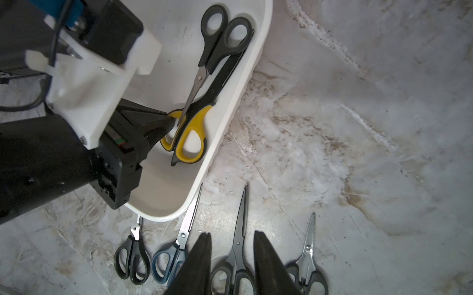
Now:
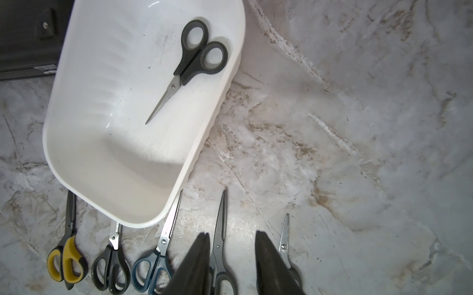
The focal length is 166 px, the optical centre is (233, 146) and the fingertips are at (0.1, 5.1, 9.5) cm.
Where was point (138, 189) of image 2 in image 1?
[159, 182]
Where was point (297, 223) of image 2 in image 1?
[324, 223]
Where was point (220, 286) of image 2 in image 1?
[239, 283]
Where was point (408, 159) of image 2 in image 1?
[460, 157]
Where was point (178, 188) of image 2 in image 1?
[199, 183]
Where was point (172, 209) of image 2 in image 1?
[192, 204]
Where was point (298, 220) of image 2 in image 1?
[326, 220]
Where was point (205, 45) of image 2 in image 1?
[226, 26]
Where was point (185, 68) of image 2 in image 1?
[209, 56]
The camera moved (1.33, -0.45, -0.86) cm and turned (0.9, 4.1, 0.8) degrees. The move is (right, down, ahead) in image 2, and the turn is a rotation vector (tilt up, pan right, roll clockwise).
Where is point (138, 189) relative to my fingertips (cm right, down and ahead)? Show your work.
Same point in image 1: (159, 182)
Lens distortion: small
Corrected for the turn = (159, 182) rotated by (-0.9, -4.1, -0.8) degrees = (145, 187)
Disparity in x = 145 - 138 = 7 px, too small to triangulate
Depth ≈ 23.5 cm
Right of the camera ≈ -13.4 cm
Down from the camera ≈ 5.7 cm
Offset = (right, down, depth) - fingertips = (-13.4, 5.7, 23.5) - (0.1, 5.1, 9.5) = (-13.5, 0.6, 14.0) cm
If I closed now, would that point be between the fingertips? no
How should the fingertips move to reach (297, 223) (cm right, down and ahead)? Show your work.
Same point in image 1: (324, 223)
Lens distortion: small
Corrected for the turn = (324, 223) rotated by (-0.9, -4.1, -0.8) degrees = (311, 222)
Disparity in x = 311 - 297 = 14 px
Pixels from centre = 311 - 233 = 78 px
Depth = (focal length · move right - pixels from centre · move ahead) / disparity = (166 · 1.33 - 78 · (-0.86)) / 14 = (220.78 - (-67.08)) / 14 = 287.86 / 14 = 20.6 cm
Right of the camera ≈ 8.0 cm
Down from the camera ≈ 8.9 cm
Offset = (right, down, depth) - fingertips = (8.0, 8.9, 20.6) - (0.1, 5.1, 9.5) = (7.9, 3.8, 11.1) cm
If I closed now, would that point be between the fingertips? no
